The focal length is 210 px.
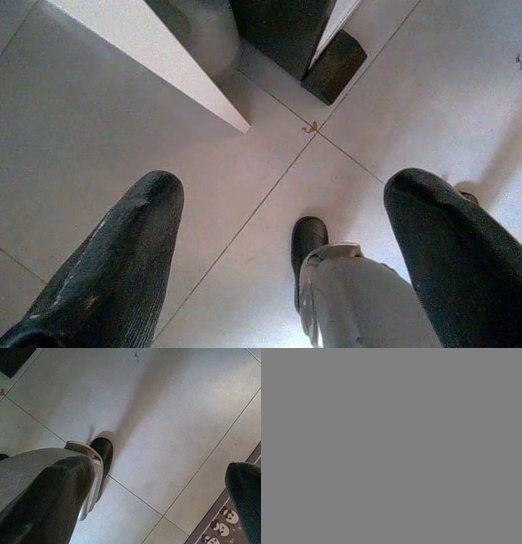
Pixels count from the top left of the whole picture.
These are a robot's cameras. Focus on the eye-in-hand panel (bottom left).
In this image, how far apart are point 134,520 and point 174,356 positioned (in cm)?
50.9

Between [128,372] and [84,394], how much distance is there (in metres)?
0.141

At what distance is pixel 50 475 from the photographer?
0.075 metres

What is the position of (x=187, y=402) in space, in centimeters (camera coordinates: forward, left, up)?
(63.0, -17.5, 13.1)

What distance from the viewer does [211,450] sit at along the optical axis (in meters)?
0.640

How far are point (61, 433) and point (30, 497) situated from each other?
582mm

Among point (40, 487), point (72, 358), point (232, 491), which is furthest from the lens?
point (72, 358)

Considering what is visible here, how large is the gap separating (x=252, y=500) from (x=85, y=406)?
0.584 metres

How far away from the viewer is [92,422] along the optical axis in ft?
2.037

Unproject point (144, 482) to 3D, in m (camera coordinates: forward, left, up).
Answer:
(0.639, -0.043, -0.110)

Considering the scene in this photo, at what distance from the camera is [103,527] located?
0.645m

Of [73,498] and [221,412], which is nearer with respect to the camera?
[73,498]

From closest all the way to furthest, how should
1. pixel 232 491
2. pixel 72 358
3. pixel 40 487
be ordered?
1. pixel 40 487
2. pixel 232 491
3. pixel 72 358

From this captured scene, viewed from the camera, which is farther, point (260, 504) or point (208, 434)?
point (208, 434)

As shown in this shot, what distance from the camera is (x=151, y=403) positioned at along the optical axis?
625 mm

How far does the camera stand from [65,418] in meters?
0.618

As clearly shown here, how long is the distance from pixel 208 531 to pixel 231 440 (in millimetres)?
299

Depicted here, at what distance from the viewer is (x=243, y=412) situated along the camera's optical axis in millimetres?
640

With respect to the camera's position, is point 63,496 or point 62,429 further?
point 62,429

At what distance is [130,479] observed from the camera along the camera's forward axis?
0.637m

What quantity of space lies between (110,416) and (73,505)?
551mm

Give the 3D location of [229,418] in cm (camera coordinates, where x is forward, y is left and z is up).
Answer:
(63.8, -30.7, 8.4)

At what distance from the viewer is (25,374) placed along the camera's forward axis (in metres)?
0.610
